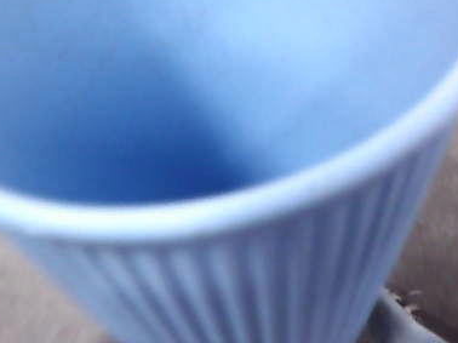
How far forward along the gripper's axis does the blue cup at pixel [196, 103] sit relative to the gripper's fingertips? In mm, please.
about 15 millimetres
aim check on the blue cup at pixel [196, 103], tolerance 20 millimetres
nope
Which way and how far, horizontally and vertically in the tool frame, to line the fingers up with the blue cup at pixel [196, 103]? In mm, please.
3 millimetres to the right / 46 millimetres up
